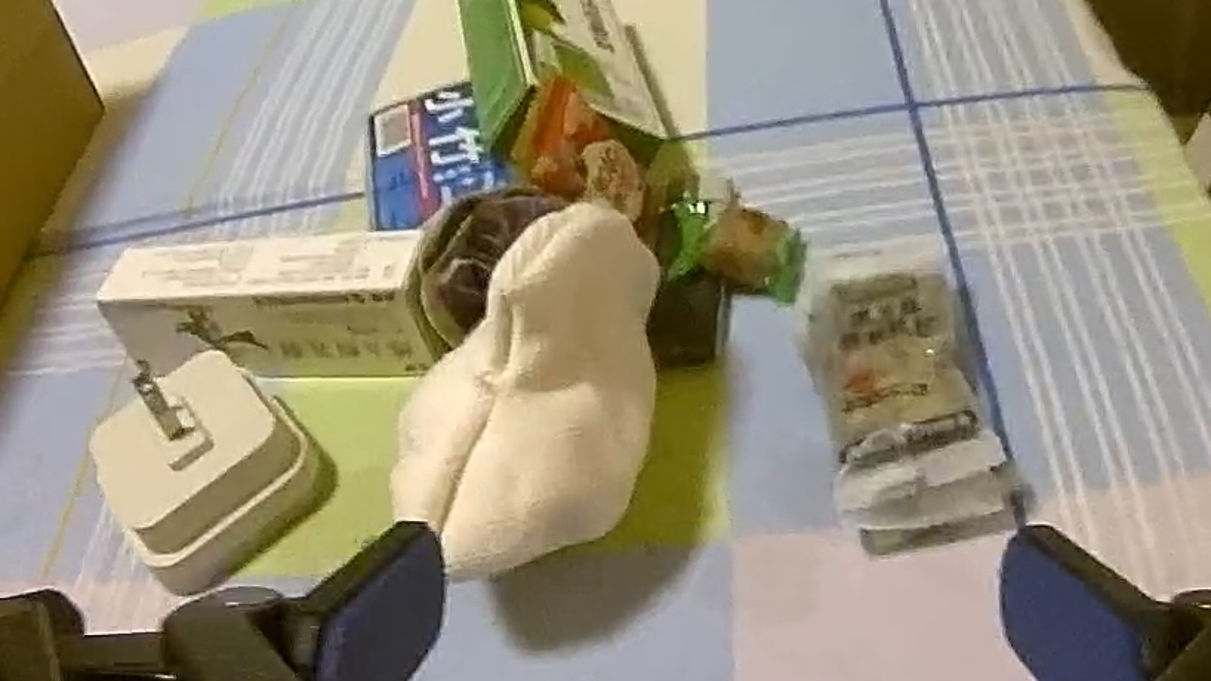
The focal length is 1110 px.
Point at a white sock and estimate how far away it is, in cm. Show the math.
Position in the image: (541, 401)
Opposite edges: (462, 345), (643, 466)
Apparent size = sqrt((643 - 462)^2 + (466 - 345)^2) = 218 px
Physical size ≈ 5.3 cm
Distance = focal length * physical size / apparent size = 1110 * 5.3 / 218 = 27.0 cm
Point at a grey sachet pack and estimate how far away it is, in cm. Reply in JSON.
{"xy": [911, 413], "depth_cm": 27.7}
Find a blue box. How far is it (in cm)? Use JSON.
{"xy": [430, 170], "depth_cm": 37.2}
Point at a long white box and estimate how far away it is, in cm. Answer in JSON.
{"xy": [274, 307], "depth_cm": 33.3}
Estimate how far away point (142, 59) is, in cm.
53.6
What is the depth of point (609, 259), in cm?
27.1
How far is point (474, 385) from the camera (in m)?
0.256
